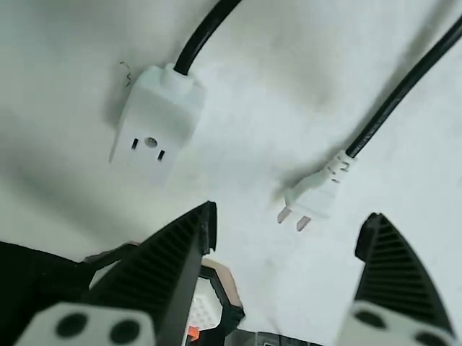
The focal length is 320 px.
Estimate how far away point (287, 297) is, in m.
0.251
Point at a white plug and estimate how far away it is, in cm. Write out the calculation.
Location: (161, 115)
Edge pixels: (125, 106), (191, 136)
Apparent size = √((191 - 125)² + (136 - 106)²) = 72 px
Physical size ≈ 2.8 cm
Depth = focal length · physical size / apparent size = 320 · 2.8 / 72 = 12.4 cm
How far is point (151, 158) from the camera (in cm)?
14.2
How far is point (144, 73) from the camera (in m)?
0.126
